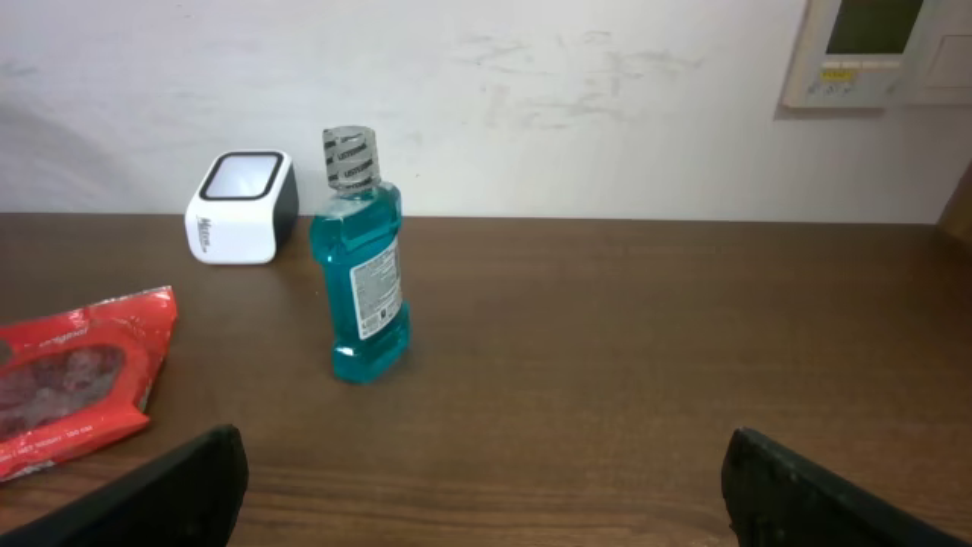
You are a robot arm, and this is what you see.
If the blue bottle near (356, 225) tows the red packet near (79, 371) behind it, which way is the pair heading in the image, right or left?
right
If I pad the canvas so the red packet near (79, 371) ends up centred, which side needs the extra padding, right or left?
left
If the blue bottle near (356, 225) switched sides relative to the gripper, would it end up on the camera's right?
yes
